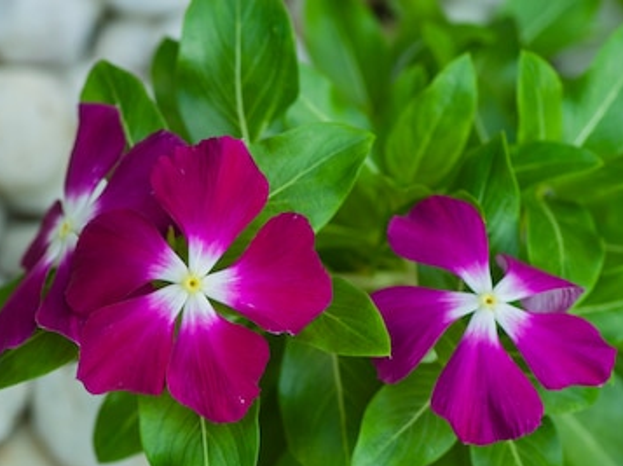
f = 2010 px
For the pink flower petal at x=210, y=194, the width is 0.7 inches.
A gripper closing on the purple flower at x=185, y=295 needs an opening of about 1.5 inches.
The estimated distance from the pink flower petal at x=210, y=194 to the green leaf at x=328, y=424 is 2.2 inches.
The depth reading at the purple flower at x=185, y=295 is 12.1 inches.
